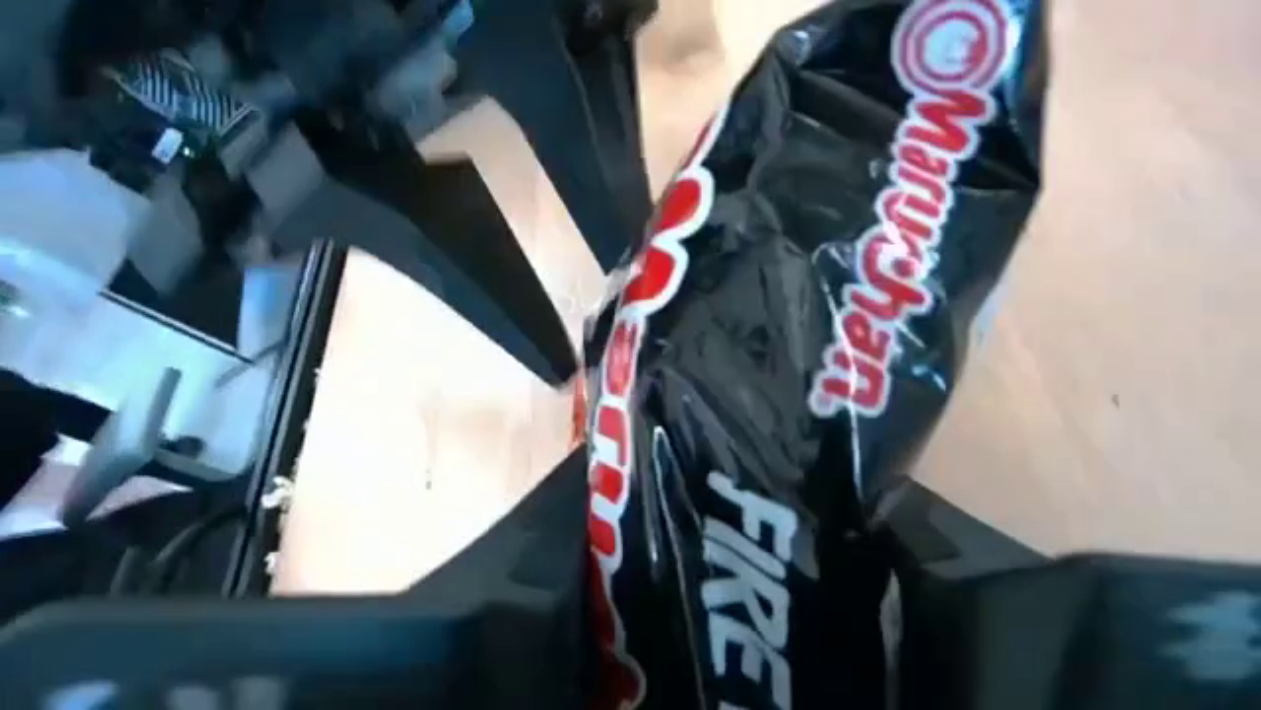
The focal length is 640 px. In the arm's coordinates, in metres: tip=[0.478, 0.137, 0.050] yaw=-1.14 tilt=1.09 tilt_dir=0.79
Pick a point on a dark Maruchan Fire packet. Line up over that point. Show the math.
Dark Maruchan Fire packet: at (828, 338)
Spot straight below the gripper: (804, 547)
Offset right in the image ≈ 0.036 m
Offset up in the image ≈ -0.011 m (as if seen from straight overhead; perspective puts the point's pixel above the landing spot)
Image right, in the arm's axes = (cos(yaw), sin(yaw)) = (cos(-1.14), sin(-1.14)) = (0.418, -0.909)
Image up, in the arm's axes = (-sin(yaw), cos(yaw)) = (0.909, 0.418)
Move = offset right × image right + offset up × image up = 0.036 × (0.418, -0.909) + (-0.011) × (0.909, 0.418) = (0.005, -0.037) m
Target = tip + move = (0.478, 0.137) + (0.005, -0.037) = (0.483, 0.100) m
Length of the move = √(0.005² + (-0.037)²) = 0.037 m
Lined up before the move (within 0.02 m)? 0.037 ≥ 0.02, so no
